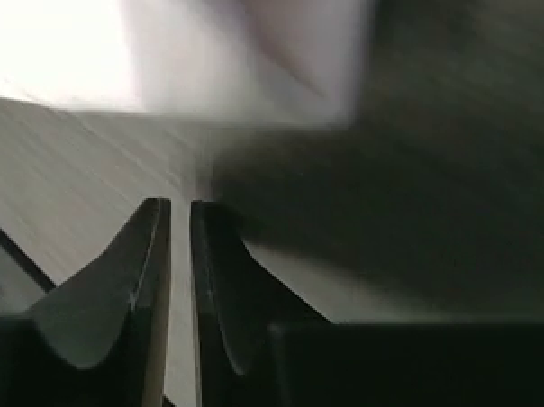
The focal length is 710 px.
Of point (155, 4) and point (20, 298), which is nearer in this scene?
point (155, 4)

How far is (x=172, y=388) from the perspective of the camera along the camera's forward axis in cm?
25.1

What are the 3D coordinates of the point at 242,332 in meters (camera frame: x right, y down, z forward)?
(-0.003, 0.014, 0.079)

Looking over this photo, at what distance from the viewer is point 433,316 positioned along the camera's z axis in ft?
0.39

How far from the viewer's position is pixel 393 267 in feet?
0.38

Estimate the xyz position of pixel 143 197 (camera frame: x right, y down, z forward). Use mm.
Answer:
(-32, -2, 173)

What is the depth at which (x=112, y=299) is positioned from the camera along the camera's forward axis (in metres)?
0.09

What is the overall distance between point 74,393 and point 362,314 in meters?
0.09

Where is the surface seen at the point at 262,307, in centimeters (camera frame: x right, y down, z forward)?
(-0.1, 1.3, 8.9)

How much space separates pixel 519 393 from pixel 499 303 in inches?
2.86

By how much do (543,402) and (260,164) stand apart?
0.310 feet

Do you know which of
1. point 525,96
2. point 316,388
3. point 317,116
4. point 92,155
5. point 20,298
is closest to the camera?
point 316,388

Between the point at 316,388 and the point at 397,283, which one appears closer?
the point at 316,388

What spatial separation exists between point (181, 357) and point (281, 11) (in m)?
0.15

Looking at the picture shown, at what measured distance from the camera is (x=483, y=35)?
0.08m

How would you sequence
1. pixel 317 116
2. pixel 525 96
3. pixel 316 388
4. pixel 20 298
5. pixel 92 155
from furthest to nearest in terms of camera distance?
pixel 20 298
pixel 92 155
pixel 317 116
pixel 525 96
pixel 316 388

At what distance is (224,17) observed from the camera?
0.313ft

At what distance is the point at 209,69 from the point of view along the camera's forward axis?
0.10 m

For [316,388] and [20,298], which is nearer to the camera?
[316,388]

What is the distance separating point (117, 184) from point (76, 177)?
27 mm

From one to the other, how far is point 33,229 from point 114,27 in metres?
0.18

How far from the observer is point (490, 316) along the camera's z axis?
0.354 ft

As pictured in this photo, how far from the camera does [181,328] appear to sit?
0.21m
